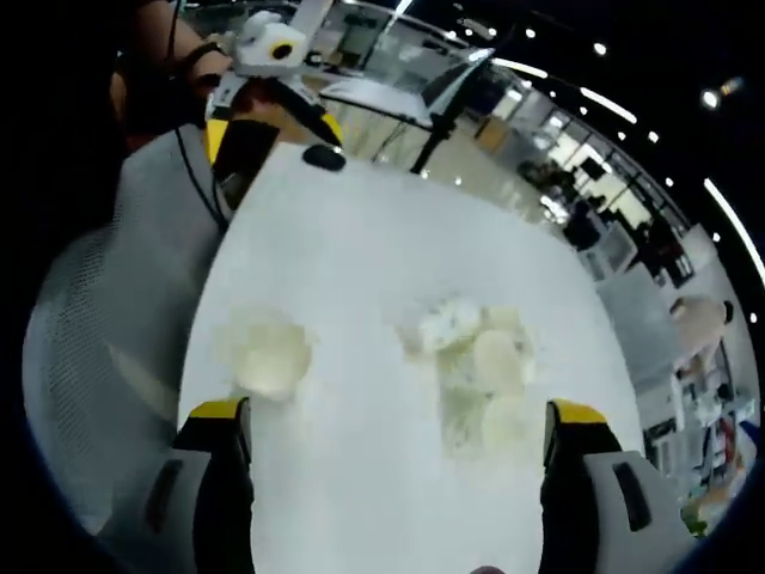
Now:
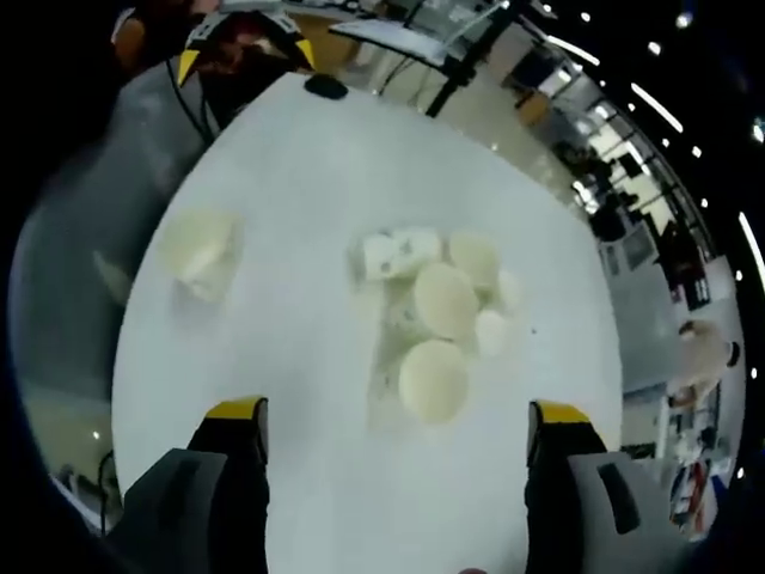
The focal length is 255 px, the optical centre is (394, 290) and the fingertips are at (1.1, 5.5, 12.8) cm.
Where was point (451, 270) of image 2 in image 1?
[495, 334]
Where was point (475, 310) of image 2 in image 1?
[518, 361]
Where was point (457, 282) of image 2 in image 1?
[501, 343]
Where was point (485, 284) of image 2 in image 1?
[519, 337]
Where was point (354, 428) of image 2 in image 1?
[438, 480]
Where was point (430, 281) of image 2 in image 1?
[484, 348]
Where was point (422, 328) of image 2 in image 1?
[484, 388]
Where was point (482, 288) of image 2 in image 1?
[517, 341]
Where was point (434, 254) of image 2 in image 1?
[476, 322]
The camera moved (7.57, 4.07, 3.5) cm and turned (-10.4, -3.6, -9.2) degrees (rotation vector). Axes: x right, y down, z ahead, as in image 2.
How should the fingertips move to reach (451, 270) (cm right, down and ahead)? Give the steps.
In image 1: (495, 334)
Lens distortion: too large to triangulate
Depth ≈ 24.6 cm
Right of the camera = (x - centre x) × depth / focal length = (451 - 394) × 24.6 / 255 = 5.5 cm
Down from the camera = (y - centre y) × depth / focal length = (270 - 290) × 24.6 / 255 = -1.9 cm
Offset = (right, down, depth) - fingertips = (5.5, -1.9, 24.6) - (1.1, 5.5, 12.8) = (4.4, -7.4, 11.8) cm
Between the fingers? no
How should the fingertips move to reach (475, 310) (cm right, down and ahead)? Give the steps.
In image 1: (518, 361)
Lens distortion: too large to triangulate
Depth ≈ 24.3 cm
Right of the camera ≈ 8.0 cm
Down from the camera ≈ 1.9 cm
Offset = (right, down, depth) - fingertips = (8.0, 1.9, 24.3) - (1.1, 5.5, 12.8) = (6.9, -3.6, 11.5) cm
Between the fingers? no
